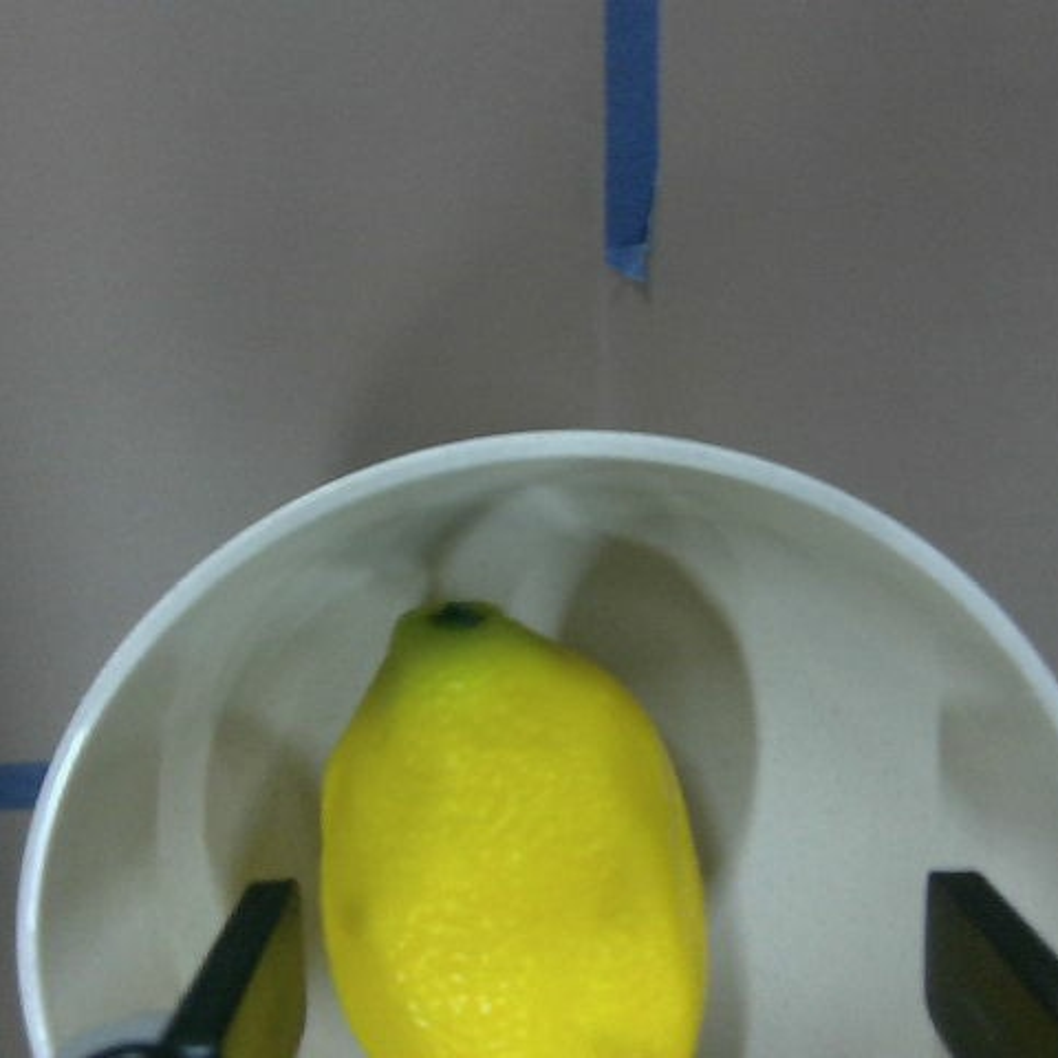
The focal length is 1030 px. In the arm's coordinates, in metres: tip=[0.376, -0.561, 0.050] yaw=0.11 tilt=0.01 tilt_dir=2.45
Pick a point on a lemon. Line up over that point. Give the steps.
Lemon: pixel (514, 891)
Going straight down, the gripper lands at: (606, 898)
Error right in the picture ≈ -0.013 m
Error up in the picture ≈ 0.007 m
Picture right, in the arm's axes = (cos(yaw), sin(yaw)) = (cos(0.11), sin(0.11)) = (0.994, 0.110)
Picture up, in the arm's axes = (-sin(yaw), cos(yaw)) = (-0.110, 0.994)
Move = error right × picture right + error up × picture up = -0.013 × (0.994, 0.110) + 0.007 × (-0.110, 0.994) = (-0.014, 0.006) m
New position = tip + move = (0.376, -0.561) + (-0.014, 0.006) = (0.362, -0.555) m
Distance to move = √((-0.014)² + 0.006²) = 0.015 m
Lined up before the move (within 0.02 m)? 0.015 < 0.02, so yes
